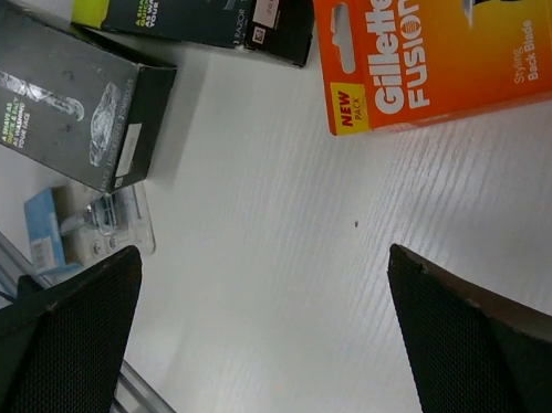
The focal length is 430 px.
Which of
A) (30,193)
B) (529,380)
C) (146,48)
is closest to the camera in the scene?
(529,380)

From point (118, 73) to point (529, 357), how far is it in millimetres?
284

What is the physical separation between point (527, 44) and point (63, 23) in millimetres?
302

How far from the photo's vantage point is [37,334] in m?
0.082

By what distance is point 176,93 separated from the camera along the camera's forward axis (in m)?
0.325

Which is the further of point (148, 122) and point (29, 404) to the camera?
point (148, 122)

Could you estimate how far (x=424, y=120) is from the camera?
19.4cm

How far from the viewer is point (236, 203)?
29.4cm

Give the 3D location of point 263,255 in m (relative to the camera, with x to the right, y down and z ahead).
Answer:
(-0.008, 0.032, 0.283)

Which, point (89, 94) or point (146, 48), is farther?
point (146, 48)

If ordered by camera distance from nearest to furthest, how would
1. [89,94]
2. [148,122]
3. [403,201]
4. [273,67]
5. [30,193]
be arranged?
[403,201]
[273,67]
[89,94]
[148,122]
[30,193]

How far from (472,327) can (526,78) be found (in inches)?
4.62

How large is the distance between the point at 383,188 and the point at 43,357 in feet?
0.591

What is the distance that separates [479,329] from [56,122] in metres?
0.303

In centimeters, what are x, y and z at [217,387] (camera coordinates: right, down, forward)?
(-4.3, 13.3, 32.0)

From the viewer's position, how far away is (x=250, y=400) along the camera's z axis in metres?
0.299

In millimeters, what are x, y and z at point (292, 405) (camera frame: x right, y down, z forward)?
(10, 127, 276)

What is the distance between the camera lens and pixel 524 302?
0.190 m

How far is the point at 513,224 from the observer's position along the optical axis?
0.191 metres

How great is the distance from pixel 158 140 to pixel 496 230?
0.251 m

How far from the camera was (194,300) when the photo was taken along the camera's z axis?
1.080 feet

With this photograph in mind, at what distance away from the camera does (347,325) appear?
0.247 metres

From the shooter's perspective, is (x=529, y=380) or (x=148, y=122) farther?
(x=148, y=122)
